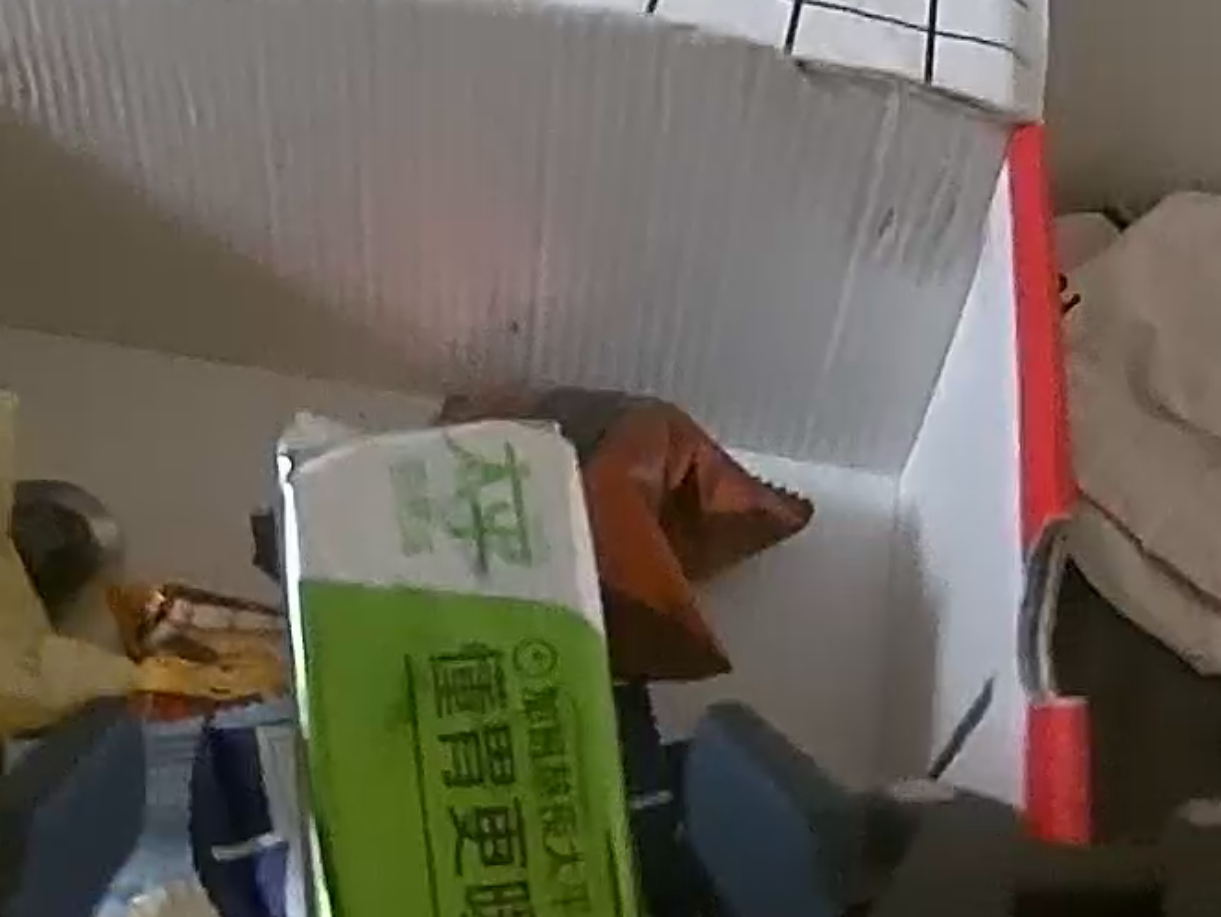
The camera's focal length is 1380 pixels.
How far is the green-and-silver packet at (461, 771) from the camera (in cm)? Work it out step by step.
Physical span ≈ 4.4 cm
Endpoints: (300, 783), (621, 761)
Span in the image = √((621 − 300)² + (783 − 761)²) = 322 px
Distance = focal length × physical span ÷ span in the image = 1380 × 4.4 ÷ 322 = 18.9 cm
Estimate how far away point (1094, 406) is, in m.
0.65
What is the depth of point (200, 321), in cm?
32.6
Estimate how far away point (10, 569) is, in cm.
26.1
